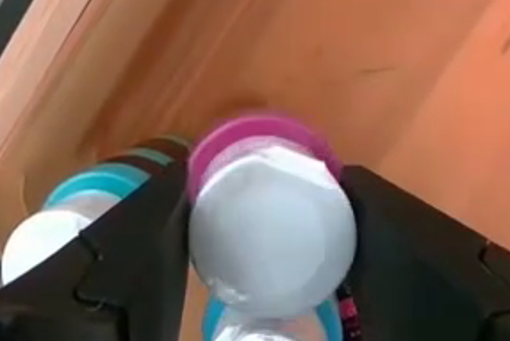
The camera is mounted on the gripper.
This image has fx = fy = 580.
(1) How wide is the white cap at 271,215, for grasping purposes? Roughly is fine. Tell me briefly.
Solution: Roughly 26 millimeters.
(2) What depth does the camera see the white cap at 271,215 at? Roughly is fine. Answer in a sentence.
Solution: The camera is 90 millimeters from the white cap at 271,215.
